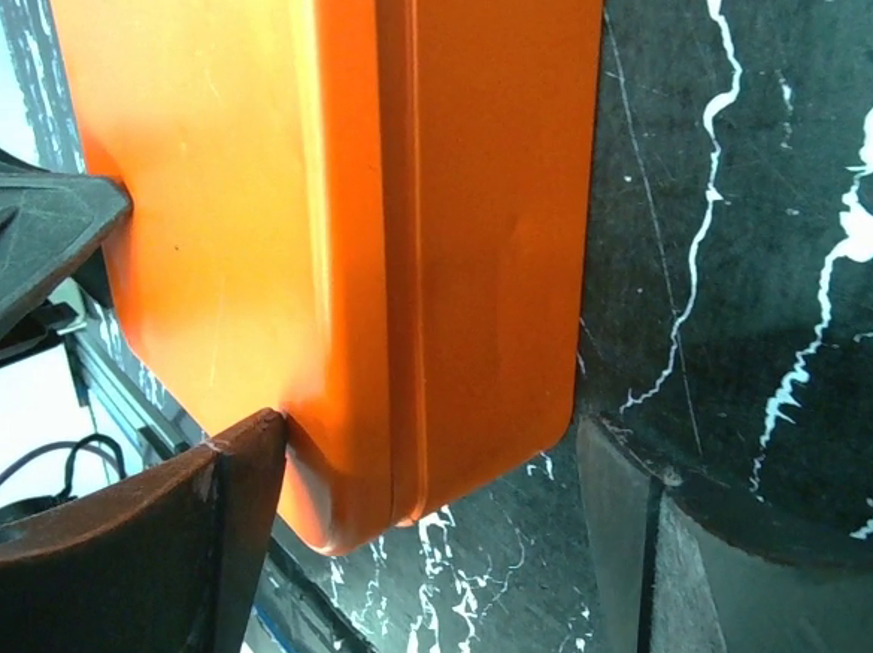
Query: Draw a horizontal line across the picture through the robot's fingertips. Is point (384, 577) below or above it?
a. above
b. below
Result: b
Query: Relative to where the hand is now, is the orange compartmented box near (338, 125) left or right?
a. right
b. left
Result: b
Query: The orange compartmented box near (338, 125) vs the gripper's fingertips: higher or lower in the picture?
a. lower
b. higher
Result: b
